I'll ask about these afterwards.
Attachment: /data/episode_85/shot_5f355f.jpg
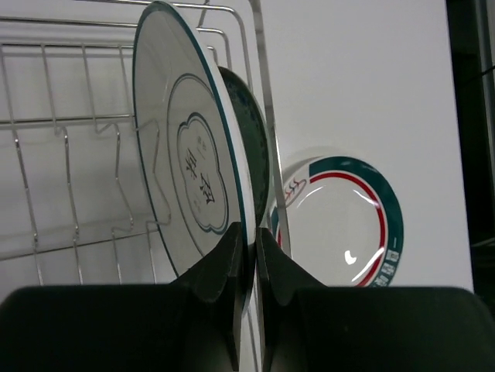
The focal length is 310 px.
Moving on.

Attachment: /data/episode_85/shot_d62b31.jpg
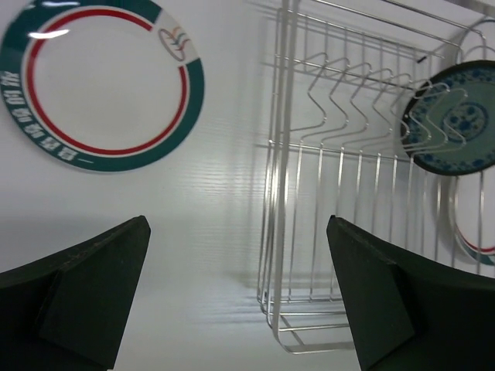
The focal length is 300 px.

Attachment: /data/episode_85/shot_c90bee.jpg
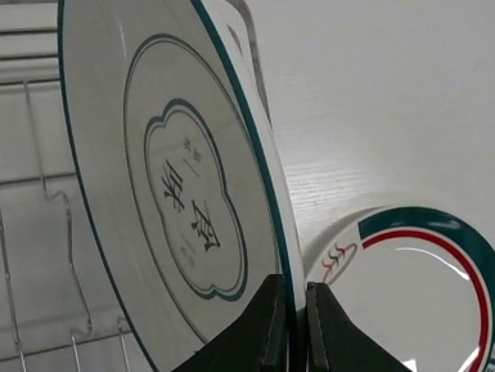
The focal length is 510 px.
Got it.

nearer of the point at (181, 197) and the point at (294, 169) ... the point at (181, 197)
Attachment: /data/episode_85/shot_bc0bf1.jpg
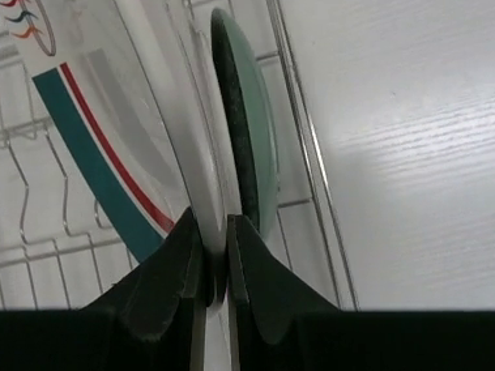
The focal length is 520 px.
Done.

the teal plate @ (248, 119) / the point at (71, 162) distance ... 0.24 m
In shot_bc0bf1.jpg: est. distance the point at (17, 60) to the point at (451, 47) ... 0.36 m
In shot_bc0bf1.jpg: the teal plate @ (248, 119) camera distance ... 0.25 m
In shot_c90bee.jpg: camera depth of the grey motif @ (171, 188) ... 0.20 m
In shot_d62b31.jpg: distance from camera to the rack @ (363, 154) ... 0.43 m
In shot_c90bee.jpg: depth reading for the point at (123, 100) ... 0.21 m
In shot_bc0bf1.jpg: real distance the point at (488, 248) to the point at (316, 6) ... 0.21 m
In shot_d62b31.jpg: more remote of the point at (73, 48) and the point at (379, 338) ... the point at (73, 48)
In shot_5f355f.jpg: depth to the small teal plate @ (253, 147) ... 0.18 m
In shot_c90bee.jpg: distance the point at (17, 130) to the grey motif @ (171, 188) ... 0.21 m
